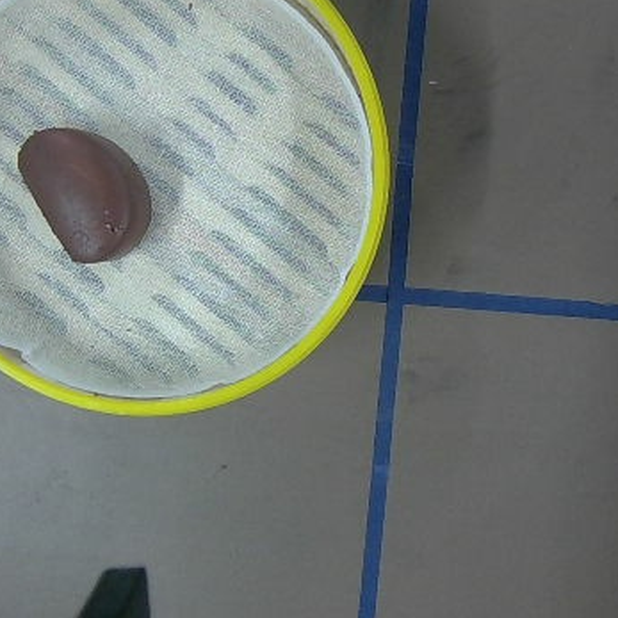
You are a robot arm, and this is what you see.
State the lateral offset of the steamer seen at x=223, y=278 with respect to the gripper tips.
left 2.6 inches
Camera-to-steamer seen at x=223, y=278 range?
roughly 15.9 inches
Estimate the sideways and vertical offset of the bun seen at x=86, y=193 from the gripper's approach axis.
left 4.7 inches and up 3.0 inches
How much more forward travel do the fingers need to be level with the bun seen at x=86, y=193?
roughly 8.1 inches
